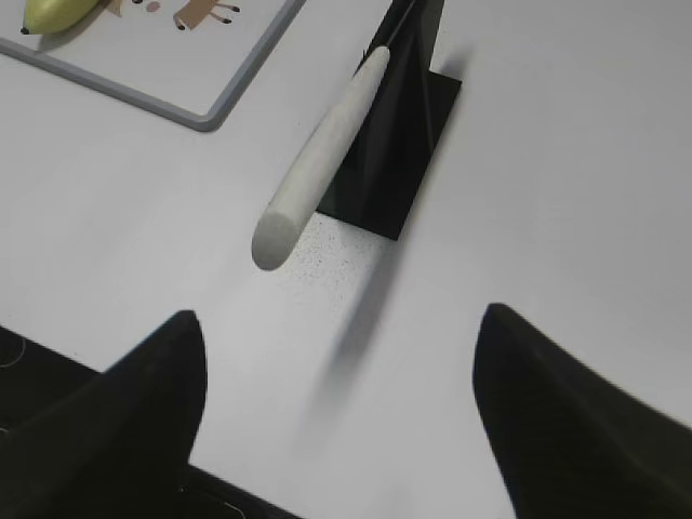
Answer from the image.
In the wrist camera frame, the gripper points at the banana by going up.
